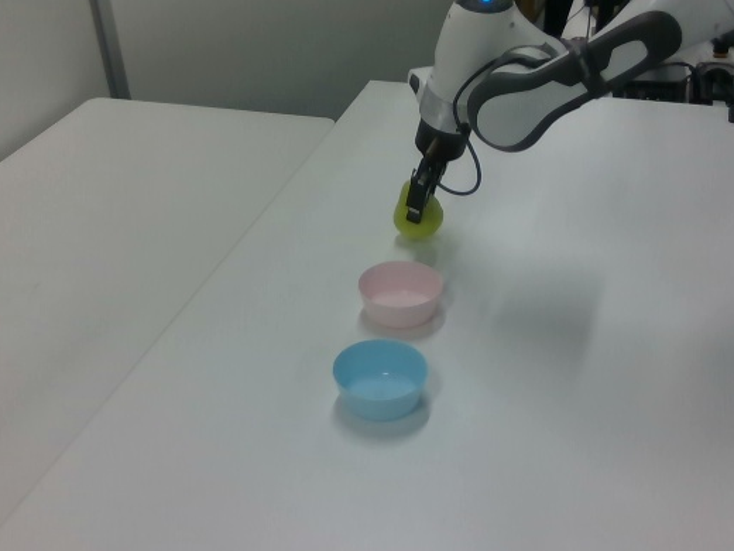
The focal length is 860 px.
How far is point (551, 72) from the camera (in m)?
0.985
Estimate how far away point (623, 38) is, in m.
0.938
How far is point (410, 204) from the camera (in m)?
1.268
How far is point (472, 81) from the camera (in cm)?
111.7
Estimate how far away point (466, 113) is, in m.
1.155
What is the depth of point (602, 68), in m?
0.961
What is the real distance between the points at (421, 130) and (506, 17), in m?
0.207
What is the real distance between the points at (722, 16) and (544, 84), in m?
0.193
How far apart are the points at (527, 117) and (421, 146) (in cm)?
22.9
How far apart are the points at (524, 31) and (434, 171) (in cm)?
23.8
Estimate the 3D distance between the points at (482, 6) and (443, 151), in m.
0.215
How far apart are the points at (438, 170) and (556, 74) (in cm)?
29.6
